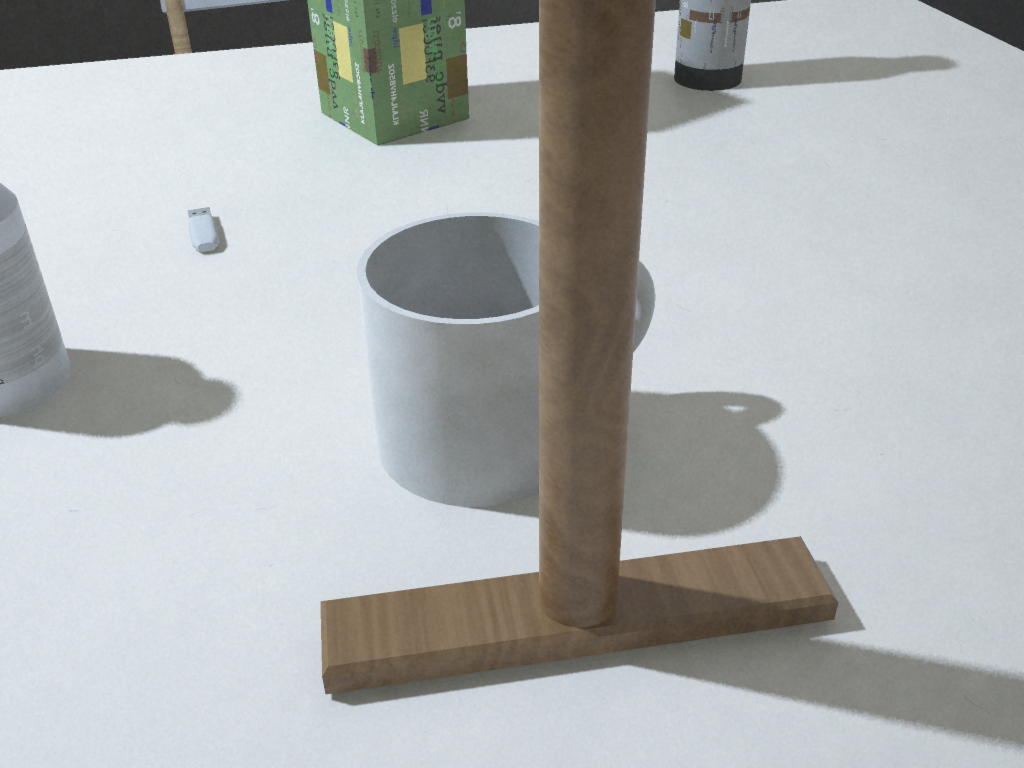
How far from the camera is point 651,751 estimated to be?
29.0 cm

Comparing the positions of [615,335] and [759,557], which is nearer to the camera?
[615,335]

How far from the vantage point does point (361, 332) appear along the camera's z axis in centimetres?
47.1

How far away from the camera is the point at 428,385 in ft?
1.134

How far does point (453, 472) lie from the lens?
36.6cm

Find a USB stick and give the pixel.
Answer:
(202,229)

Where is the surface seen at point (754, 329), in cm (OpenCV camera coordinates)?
(11.1, -2.5, 46.8)

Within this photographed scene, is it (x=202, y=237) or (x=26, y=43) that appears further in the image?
(x=26, y=43)

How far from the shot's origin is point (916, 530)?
36.1 cm

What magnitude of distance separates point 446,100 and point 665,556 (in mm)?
418

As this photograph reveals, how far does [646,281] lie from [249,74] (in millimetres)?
484

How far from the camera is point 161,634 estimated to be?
0.328 m

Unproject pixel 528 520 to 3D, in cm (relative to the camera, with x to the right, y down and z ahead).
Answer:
(0.6, 4.9, 36.8)

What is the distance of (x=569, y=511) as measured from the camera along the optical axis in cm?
28.5

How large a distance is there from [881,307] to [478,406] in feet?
0.764

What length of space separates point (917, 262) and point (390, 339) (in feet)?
0.994

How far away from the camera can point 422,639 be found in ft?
1.014

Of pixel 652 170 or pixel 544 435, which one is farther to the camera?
pixel 652 170
